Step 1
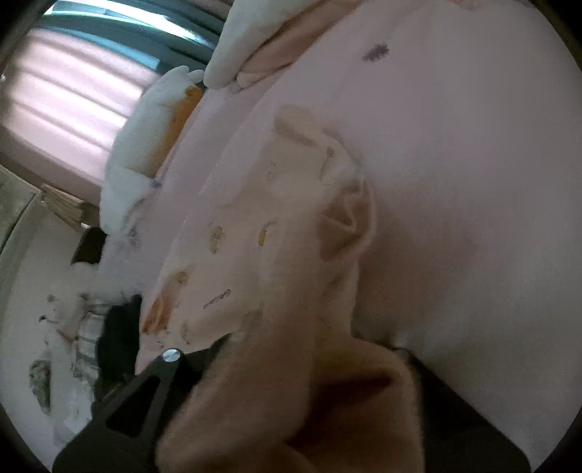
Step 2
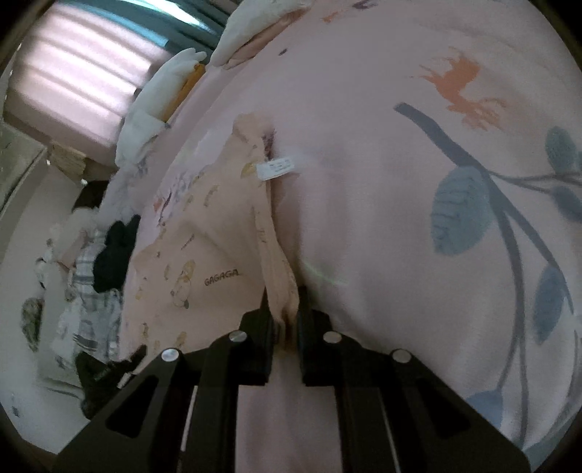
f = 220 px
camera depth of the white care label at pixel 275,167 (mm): 148
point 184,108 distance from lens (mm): 544
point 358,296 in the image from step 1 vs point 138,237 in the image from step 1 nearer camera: point 358,296 in the image from step 1
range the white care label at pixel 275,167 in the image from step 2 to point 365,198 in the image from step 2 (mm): 70
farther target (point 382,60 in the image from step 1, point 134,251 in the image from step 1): point 134,251 in the image from step 1
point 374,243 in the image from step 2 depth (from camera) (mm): 94
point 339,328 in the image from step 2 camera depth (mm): 92
